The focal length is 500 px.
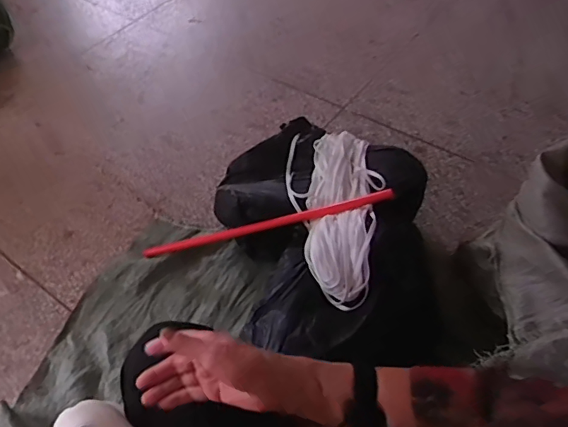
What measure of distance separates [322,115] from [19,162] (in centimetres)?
92.4

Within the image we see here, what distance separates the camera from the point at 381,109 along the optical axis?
158.4cm

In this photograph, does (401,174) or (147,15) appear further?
(147,15)

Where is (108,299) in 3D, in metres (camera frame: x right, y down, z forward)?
(-0.406, 0.199, 1.149)

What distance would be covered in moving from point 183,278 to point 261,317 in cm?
30.9

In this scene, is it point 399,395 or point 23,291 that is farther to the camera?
point 23,291

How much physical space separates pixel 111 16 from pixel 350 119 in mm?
1147

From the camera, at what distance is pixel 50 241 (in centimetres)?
127.9

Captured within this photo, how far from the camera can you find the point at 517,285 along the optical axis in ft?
3.155

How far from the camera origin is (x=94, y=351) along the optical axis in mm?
1070

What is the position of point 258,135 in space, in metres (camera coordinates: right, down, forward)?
(-0.079, -0.240, 1.525)

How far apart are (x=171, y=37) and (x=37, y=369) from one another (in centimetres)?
127.4

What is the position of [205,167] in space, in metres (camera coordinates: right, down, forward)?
(-0.228, -0.132, 1.438)

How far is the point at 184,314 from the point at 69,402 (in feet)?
0.935

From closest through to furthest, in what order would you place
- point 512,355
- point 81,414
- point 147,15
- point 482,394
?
point 482,394 → point 81,414 → point 512,355 → point 147,15

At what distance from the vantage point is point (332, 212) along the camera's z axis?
3.510 feet

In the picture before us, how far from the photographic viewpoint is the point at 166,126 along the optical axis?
1601 millimetres

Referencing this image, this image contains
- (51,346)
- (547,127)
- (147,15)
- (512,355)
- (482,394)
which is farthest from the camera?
(147,15)

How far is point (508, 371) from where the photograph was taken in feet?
2.785

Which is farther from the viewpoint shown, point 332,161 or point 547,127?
point 547,127

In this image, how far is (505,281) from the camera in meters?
0.989

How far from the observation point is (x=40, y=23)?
1996 millimetres

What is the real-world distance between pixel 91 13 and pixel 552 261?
1913 millimetres
